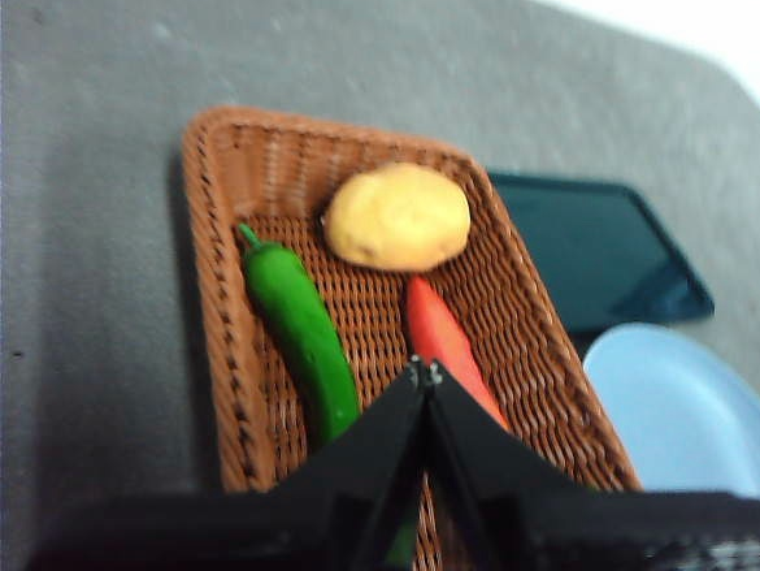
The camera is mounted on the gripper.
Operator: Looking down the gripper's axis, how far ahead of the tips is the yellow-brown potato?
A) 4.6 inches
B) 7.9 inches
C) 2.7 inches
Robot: B)
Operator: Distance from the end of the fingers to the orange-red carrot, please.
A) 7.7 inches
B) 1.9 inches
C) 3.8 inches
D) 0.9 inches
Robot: A)
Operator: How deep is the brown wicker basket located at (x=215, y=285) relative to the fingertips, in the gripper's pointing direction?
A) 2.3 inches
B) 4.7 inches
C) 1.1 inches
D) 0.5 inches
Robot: B)
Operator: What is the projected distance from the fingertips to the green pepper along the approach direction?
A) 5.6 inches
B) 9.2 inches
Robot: A)
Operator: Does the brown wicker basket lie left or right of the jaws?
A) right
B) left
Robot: B)
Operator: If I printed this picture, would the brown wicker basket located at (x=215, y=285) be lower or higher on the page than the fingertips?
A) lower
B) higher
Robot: B)
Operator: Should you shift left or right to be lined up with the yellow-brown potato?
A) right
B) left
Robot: B)
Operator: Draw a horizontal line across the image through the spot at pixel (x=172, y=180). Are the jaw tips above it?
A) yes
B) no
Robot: B)
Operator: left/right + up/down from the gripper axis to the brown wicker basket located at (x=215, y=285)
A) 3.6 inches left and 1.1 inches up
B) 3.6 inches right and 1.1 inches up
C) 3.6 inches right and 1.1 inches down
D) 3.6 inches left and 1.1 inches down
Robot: D)
